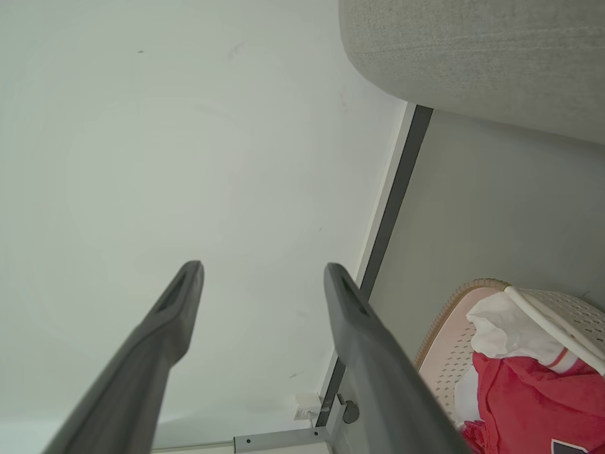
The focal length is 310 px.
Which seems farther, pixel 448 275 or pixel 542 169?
pixel 448 275

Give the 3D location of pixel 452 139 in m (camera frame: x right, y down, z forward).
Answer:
(0.296, -0.172, 0.658)

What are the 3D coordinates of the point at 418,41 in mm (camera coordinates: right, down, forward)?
(88, -143, 255)

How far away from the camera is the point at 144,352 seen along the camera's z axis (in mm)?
68

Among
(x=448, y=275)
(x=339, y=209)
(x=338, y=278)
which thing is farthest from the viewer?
(x=339, y=209)

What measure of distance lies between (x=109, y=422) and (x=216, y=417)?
118.5 cm

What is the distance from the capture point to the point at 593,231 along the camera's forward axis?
42.1 cm

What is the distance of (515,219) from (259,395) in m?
0.909

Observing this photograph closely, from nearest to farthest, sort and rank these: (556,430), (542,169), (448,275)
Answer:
(556,430), (542,169), (448,275)

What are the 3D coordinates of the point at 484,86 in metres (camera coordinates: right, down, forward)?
(0.125, -0.097, 0.230)

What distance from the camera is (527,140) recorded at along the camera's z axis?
0.512 m

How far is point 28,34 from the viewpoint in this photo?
18.30 inches

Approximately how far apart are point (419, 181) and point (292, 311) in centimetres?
47.0

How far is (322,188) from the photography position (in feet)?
2.389

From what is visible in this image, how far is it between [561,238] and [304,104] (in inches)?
18.80

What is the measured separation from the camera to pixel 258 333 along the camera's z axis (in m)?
0.880

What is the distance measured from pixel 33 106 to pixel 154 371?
2.223ft

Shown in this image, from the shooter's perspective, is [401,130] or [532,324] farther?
[401,130]

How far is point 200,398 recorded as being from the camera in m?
0.950

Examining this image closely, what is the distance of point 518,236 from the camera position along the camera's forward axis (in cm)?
51.8

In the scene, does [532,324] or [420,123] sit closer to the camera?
[532,324]

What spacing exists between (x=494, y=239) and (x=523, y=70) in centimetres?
43.3

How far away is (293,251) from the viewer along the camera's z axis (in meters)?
0.785
